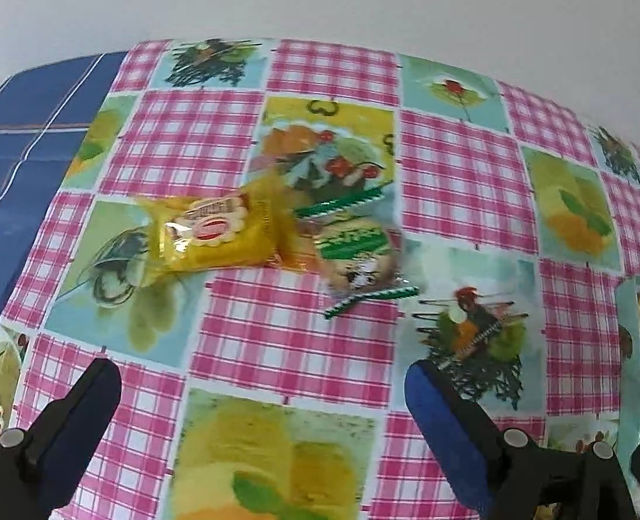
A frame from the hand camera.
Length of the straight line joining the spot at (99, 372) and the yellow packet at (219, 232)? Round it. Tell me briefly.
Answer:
Roughly 13 centimeters.
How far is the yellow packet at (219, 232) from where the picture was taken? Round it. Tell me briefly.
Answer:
About 20 centimeters.
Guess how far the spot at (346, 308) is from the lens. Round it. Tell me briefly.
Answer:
It's 23 centimeters away.
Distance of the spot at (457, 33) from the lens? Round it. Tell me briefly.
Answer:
Estimated at 31 centimeters.
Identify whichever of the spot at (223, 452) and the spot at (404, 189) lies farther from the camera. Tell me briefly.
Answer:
Farther: the spot at (404, 189)
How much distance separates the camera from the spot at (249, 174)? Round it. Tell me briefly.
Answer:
It's about 27 centimeters away.
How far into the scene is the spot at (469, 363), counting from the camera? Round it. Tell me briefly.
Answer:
The depth is 22 centimeters.
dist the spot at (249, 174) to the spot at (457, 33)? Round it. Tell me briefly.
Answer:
I get 27 centimeters.
